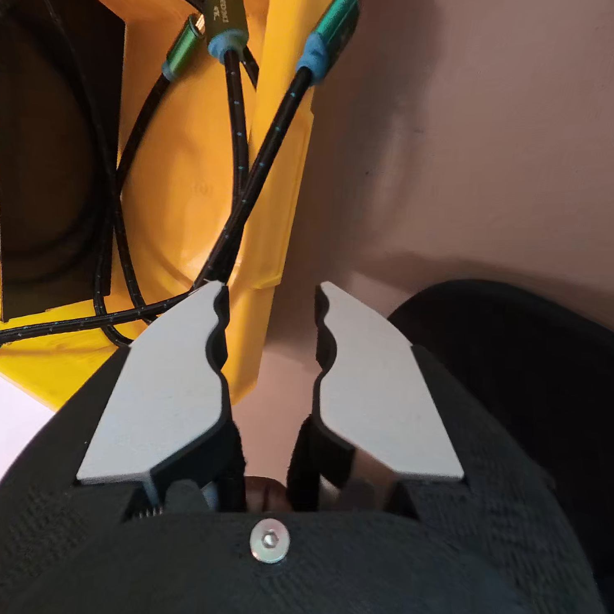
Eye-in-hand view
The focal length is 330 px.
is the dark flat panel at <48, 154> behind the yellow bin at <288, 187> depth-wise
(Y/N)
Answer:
Y
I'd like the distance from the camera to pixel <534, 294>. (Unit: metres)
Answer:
~0.151m
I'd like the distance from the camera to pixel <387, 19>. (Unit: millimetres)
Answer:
~158mm
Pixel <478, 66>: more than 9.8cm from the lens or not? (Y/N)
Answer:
Y
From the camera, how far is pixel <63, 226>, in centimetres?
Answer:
~20.1cm
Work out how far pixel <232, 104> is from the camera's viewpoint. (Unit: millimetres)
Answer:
~138mm
